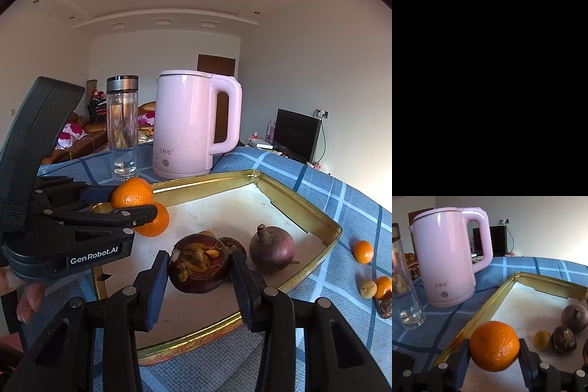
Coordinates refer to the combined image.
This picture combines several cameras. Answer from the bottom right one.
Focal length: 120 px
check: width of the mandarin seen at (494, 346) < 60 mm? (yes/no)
yes

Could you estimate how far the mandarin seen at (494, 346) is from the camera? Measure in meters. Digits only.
0.092

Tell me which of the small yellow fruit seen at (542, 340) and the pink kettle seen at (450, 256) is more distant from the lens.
pink kettle

